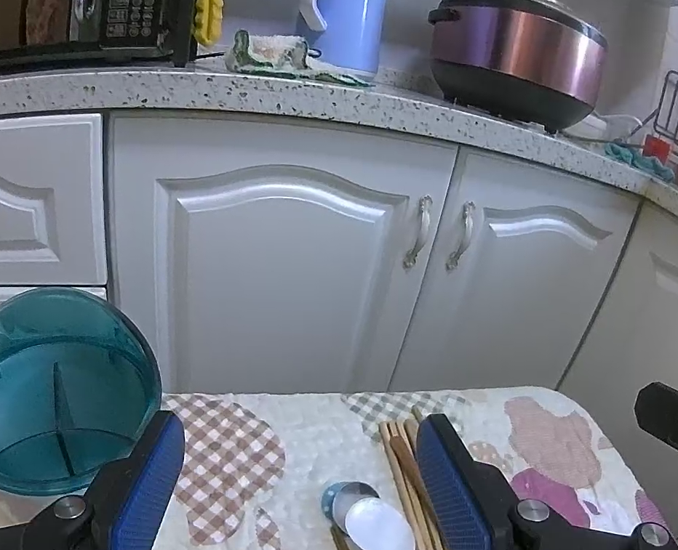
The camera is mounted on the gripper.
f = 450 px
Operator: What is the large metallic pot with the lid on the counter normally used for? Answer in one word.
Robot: Cooking
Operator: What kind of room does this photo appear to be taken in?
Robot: It appears to be a kitchen.
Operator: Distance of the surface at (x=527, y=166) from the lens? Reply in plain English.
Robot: Looks like 61.2 cm.
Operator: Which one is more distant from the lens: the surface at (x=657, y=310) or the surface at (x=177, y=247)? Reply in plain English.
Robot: The surface at (x=657, y=310) is deeper.
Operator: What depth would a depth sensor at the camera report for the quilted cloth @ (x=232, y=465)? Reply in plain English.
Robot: Maybe 31.1 cm.
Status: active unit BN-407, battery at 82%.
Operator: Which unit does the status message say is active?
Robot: The active unit is BN-407.
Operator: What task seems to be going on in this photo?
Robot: A two-fingered gripper seems to be reaching toward the wooden sticks and small round items on the patterned cloth.
